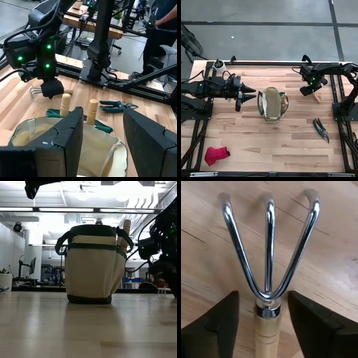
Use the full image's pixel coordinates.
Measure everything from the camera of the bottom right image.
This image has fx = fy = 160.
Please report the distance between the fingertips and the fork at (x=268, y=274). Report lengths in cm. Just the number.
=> 2.9
